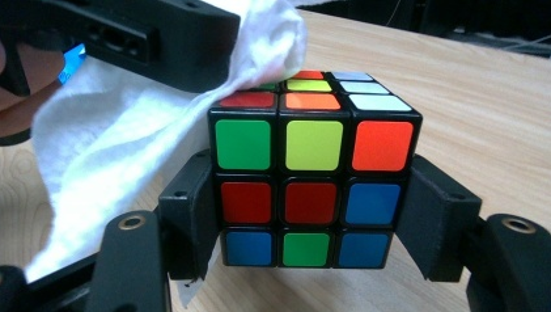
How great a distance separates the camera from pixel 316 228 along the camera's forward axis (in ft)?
0.30

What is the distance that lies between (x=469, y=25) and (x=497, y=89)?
1.79 meters

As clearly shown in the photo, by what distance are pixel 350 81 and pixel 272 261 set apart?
6.9 centimetres

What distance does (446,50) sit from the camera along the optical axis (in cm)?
35.6

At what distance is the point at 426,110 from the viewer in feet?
0.87

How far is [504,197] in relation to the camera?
0.19 m

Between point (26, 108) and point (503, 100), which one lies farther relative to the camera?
point (503, 100)

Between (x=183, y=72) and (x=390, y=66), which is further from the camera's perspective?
(x=390, y=66)

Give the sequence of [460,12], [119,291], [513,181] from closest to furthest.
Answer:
[119,291], [513,181], [460,12]

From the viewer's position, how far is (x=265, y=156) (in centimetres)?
8.2

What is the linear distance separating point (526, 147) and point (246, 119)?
0.804 feet

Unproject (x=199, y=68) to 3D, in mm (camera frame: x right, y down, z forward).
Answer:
(-24, -27, 88)

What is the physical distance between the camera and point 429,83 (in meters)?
0.30

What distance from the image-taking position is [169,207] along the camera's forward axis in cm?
6.8

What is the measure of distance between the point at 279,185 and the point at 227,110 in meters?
0.03

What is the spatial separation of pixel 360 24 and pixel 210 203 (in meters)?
0.46

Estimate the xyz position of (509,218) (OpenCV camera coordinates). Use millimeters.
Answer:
(55, 15, 66)

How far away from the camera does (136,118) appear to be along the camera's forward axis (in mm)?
101

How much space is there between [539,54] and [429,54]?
166.7 cm

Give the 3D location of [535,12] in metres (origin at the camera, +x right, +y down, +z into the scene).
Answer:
(1.312, -0.722, 1.433)

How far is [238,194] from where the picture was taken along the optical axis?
8.7cm

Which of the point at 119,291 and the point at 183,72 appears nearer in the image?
the point at 119,291

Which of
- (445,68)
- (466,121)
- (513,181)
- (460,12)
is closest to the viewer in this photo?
(513,181)
